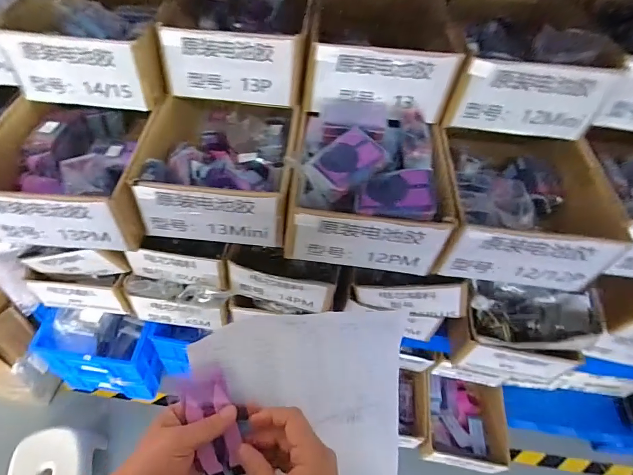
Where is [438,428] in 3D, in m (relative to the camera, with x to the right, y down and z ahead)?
(0.374, 0.597, 1.243)

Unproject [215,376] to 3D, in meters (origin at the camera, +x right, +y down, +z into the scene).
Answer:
(-0.094, 0.129, 0.352)

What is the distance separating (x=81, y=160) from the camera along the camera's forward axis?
0.57 meters

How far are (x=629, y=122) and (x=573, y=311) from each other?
1.178 feet

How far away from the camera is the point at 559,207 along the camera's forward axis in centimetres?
69.2

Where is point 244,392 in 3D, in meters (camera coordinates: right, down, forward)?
(-0.070, 0.148, 0.364)

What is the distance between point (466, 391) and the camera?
133.7cm

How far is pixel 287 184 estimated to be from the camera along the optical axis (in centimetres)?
54.9

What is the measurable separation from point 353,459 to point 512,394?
1.52 metres

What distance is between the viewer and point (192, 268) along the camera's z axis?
794 millimetres

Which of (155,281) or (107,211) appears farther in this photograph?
(155,281)

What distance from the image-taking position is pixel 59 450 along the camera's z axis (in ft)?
3.45

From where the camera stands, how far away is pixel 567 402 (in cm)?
155.6

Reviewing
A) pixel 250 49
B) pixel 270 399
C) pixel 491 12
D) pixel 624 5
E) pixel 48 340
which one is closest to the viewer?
pixel 270 399

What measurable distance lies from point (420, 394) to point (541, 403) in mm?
694

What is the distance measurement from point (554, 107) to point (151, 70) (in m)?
0.61

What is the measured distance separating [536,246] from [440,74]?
27.8 cm

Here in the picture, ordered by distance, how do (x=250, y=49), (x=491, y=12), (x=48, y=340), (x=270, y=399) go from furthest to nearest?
(x=48, y=340) → (x=491, y=12) → (x=250, y=49) → (x=270, y=399)

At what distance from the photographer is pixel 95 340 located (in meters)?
1.08

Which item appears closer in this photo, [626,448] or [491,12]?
[491,12]

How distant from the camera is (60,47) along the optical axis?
0.55 metres

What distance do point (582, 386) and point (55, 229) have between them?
160.8cm

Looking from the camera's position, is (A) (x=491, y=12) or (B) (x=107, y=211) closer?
(B) (x=107, y=211)
